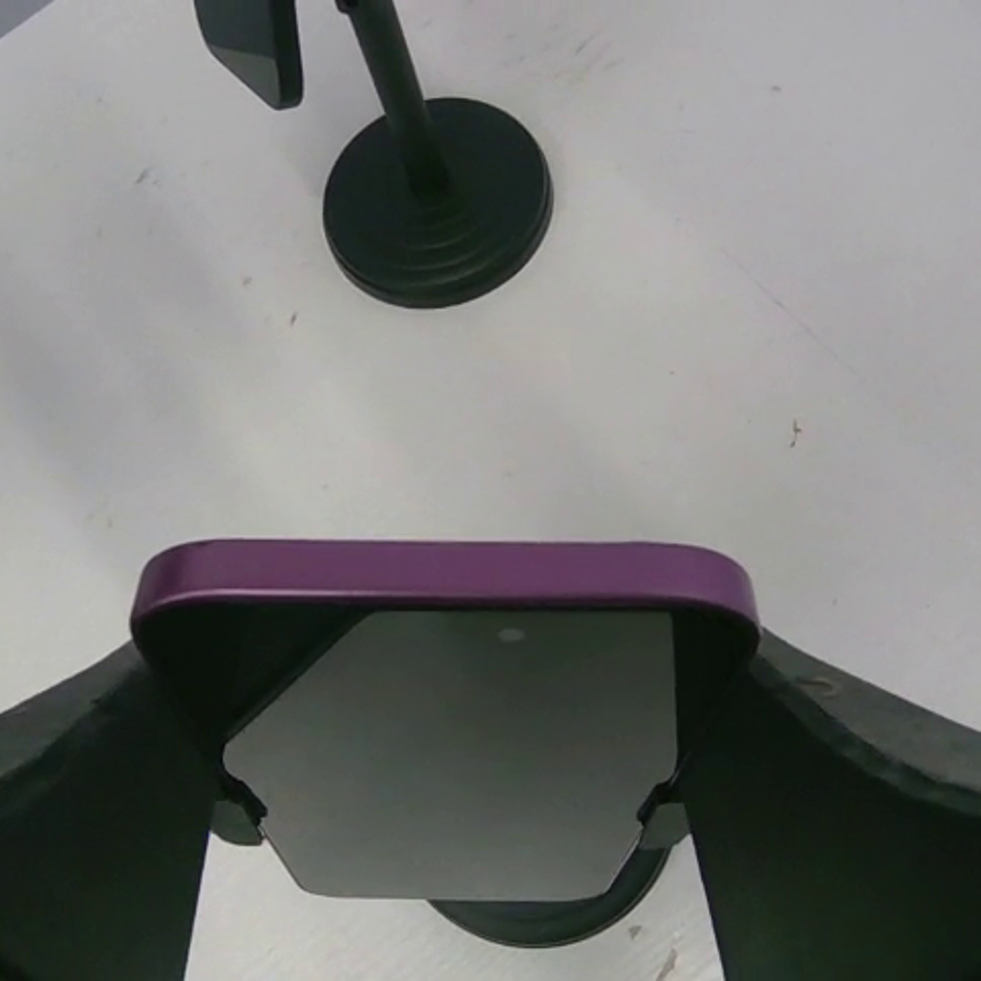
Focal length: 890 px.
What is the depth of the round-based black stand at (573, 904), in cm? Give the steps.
Real span ≈ 7.1 cm
Edges: (466, 931), (652, 885)
Span in the image = √((652 - 466)² + (931 - 885)²) = 192 px
Depth = focal length · real span / span in the image = 890 · 7.1 / 192 = 32.9 cm
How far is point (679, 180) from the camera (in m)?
0.417
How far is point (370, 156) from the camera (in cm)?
43.6
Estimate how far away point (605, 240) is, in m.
0.413
